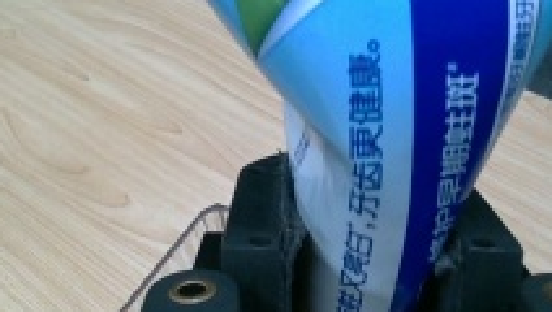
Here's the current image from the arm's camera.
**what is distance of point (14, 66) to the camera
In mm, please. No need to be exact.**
449 millimeters

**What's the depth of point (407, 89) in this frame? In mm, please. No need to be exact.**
63 millimeters

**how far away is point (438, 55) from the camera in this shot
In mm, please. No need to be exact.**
61 millimeters

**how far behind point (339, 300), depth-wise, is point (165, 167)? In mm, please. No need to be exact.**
288 millimeters

